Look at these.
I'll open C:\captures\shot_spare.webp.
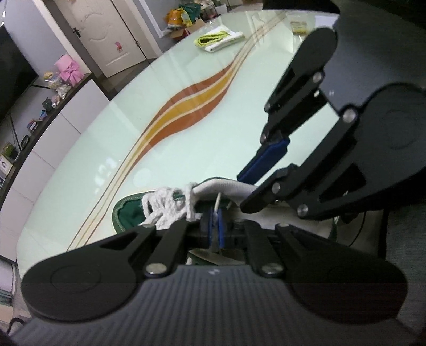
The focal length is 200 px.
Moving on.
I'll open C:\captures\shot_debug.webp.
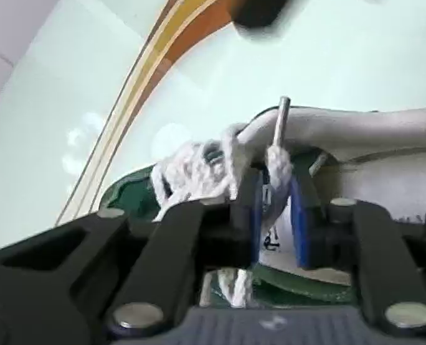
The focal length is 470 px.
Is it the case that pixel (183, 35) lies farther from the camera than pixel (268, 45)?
Yes.
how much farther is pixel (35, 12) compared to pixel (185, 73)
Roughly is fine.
46 inches.
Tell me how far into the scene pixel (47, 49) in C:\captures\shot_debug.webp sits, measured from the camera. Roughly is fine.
21 inches.
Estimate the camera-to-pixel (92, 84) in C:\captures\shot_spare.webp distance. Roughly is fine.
48 inches.
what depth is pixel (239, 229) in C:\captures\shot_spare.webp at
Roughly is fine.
4 inches.
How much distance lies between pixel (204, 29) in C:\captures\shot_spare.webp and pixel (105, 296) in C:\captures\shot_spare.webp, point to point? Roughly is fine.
34 inches.
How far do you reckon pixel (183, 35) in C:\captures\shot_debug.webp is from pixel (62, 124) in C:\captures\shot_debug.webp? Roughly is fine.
6 inches.
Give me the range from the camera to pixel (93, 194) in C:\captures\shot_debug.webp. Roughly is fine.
14 inches.
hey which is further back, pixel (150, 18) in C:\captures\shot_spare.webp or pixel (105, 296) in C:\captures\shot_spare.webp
Pixel (150, 18) in C:\captures\shot_spare.webp.
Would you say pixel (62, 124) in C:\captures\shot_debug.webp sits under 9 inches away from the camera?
No.
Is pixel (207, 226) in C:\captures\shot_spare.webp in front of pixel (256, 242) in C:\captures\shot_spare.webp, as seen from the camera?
No.
